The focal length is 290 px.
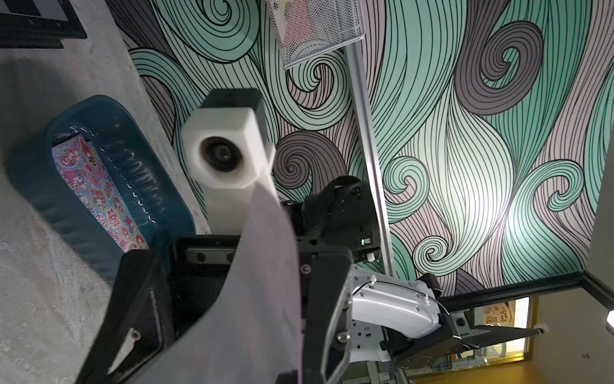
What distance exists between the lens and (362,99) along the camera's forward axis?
0.627m

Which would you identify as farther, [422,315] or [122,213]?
[122,213]

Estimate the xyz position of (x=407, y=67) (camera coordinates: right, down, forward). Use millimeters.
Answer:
(208, -239, 635)

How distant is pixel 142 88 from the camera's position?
1.859 ft

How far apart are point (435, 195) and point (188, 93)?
625mm

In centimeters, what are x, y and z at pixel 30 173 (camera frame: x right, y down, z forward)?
(-27.7, -1.6, 28.5)

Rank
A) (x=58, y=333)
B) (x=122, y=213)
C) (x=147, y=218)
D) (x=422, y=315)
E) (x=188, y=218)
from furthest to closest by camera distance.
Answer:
1. (x=188, y=218)
2. (x=147, y=218)
3. (x=122, y=213)
4. (x=422, y=315)
5. (x=58, y=333)

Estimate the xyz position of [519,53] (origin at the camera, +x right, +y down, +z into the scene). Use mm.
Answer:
(431, -259, 627)

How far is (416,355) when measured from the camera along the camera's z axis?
0.409 m

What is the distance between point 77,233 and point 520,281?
3.387ft

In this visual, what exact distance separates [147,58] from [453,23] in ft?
2.039

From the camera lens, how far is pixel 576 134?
2.248ft

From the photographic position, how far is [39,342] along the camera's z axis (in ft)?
0.896

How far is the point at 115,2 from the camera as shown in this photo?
1.924 feet

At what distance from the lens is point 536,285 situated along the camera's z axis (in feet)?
2.675

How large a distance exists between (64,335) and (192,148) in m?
0.306

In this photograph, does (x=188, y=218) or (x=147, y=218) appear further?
(x=188, y=218)

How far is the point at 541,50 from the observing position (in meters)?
0.626

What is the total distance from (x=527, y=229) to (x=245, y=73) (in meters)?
0.793

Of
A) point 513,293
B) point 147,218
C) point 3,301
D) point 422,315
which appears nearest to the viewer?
point 3,301

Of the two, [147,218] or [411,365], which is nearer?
[411,365]

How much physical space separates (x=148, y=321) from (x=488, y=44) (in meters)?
0.734

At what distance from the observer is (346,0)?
0.541 meters
